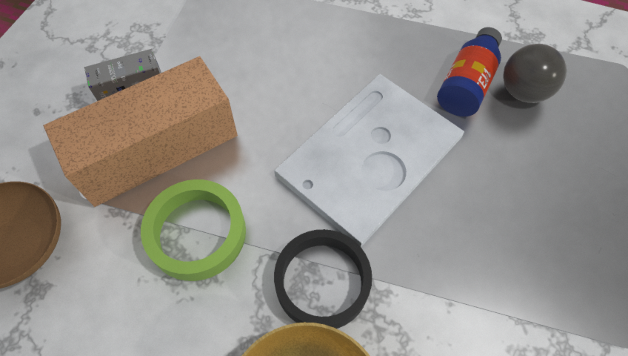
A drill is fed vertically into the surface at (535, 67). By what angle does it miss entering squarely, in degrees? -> ~35°
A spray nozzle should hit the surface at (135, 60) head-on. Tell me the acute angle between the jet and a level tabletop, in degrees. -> ~90°
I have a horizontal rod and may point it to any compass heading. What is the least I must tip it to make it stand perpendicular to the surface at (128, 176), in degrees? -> ~0°
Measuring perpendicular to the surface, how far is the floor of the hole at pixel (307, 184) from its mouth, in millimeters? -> ~5 mm
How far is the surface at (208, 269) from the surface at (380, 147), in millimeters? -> ~223 mm
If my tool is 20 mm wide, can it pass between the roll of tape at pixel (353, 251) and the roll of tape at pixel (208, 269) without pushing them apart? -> Yes
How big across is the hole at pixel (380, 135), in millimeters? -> ~23 mm
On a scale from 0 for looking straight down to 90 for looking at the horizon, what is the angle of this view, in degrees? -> ~28°
